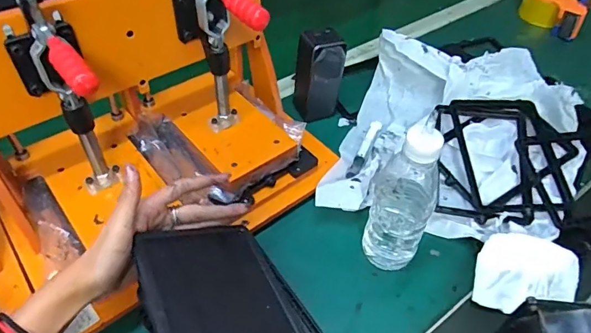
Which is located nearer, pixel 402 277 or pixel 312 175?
pixel 402 277

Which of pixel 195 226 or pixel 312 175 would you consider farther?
pixel 312 175

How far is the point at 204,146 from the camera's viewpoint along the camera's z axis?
53.3 cm

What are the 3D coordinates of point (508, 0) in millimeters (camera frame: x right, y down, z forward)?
(466, -363, 956)

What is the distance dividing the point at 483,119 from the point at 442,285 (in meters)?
0.251

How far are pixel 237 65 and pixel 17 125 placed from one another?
29.5 centimetres

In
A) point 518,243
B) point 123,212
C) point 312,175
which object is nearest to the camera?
point 123,212

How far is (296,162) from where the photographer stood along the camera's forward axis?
55.9 centimetres

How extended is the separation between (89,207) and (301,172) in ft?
0.821

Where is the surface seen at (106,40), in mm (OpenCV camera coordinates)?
(-187, -124, 430)

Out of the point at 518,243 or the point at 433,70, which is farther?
the point at 433,70

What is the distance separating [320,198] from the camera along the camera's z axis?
20.64 inches

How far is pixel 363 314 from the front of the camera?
1.520 ft

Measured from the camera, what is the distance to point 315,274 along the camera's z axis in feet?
1.611

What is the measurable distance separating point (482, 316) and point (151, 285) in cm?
32.9

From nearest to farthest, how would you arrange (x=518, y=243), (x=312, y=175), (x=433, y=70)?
1. (x=518, y=243)
2. (x=312, y=175)
3. (x=433, y=70)

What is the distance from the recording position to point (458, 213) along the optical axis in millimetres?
537

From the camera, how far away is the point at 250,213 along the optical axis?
0.521m

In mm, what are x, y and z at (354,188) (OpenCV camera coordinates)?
(71, 27, 528)

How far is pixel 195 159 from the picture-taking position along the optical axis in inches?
20.73

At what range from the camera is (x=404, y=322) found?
458mm

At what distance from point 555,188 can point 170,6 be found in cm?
50.4

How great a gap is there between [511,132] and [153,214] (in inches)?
18.46
